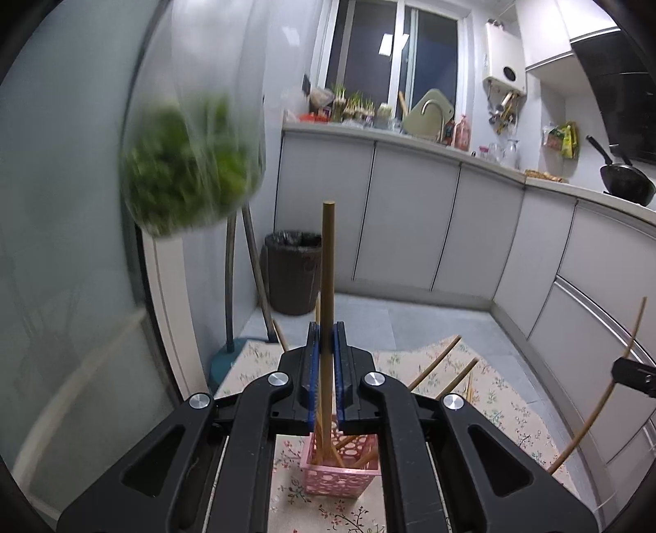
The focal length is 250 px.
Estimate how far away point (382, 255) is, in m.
1.157
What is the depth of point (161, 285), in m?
0.242
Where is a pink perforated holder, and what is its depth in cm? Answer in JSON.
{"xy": [324, 480], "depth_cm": 18.9}
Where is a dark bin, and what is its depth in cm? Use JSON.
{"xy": [292, 254], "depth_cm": 90.8}
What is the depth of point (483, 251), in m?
1.098
